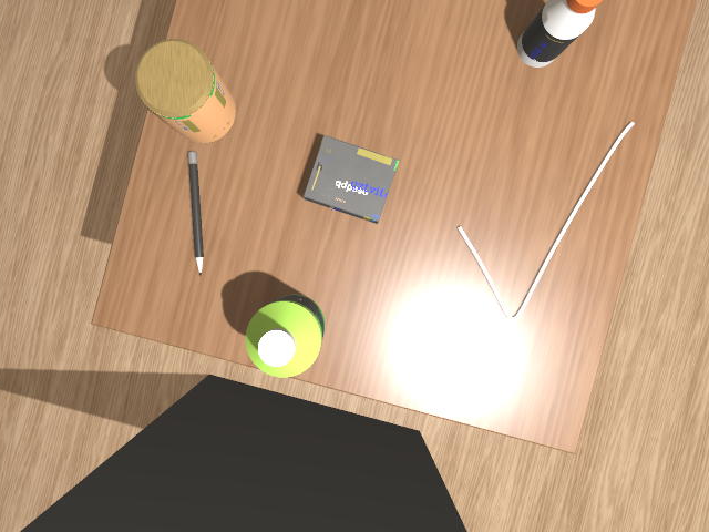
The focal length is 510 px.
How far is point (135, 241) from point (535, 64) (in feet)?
1.627

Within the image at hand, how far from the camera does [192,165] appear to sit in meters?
0.563

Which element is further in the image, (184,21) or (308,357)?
(184,21)

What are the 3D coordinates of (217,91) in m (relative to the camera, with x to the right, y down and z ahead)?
(-0.134, -0.170, 0.487)

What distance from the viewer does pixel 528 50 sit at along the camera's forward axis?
0.560 metres

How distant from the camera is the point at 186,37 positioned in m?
0.573

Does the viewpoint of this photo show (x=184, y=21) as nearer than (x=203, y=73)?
No

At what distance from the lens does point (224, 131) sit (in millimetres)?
560

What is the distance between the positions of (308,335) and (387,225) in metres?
0.187

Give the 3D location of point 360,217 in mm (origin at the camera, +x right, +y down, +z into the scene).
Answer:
(6, -54, 569)

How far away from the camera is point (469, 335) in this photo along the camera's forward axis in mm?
583

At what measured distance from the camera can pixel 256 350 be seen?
0.444 meters

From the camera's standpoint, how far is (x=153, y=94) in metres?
0.463

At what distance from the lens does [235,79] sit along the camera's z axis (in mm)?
575

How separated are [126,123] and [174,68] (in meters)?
1.034

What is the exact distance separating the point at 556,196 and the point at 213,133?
1.281ft

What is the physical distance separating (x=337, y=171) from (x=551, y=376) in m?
0.334

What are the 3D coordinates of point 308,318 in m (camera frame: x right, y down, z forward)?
(-0.042, 0.048, 0.457)

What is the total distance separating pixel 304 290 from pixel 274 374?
0.139 metres

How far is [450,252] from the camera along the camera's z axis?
0.582 meters
